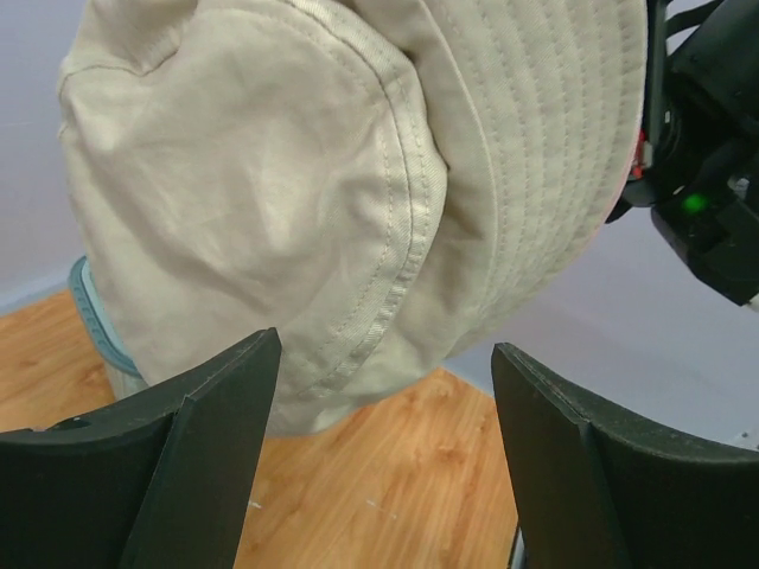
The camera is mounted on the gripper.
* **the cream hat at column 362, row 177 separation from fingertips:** 0.053m
